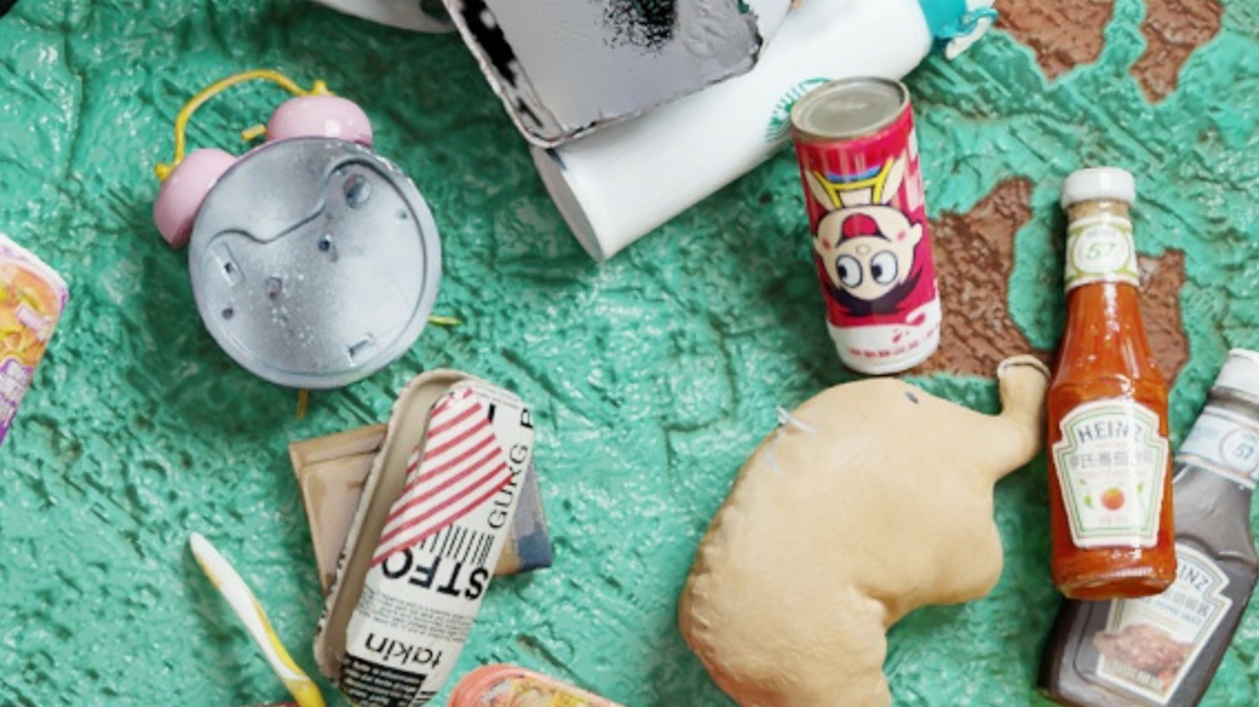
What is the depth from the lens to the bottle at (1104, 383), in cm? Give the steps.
Opposite edges: (1096, 168), (1115, 597)
True size across the view ≈ 20.5 cm
Apparent size = sqrt((1115 - 1096)^2 + (597 - 168)^2) = 429 px
Focal length ≈ 2030 px
Depth = focal length * true size / apparent size = 2030 * 20.5 / 429 = 97.0 cm
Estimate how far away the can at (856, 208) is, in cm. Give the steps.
Opposite edges: (841, 80), (896, 373)
True size across the view ≈ 13.9 cm
Apparent size = sqrt((896 - 841)^2 + (373 - 80)^2) = 298 px
Depth = focal length * true size / apparent size = 2030 * 13.9 / 298 = 94.7 cm
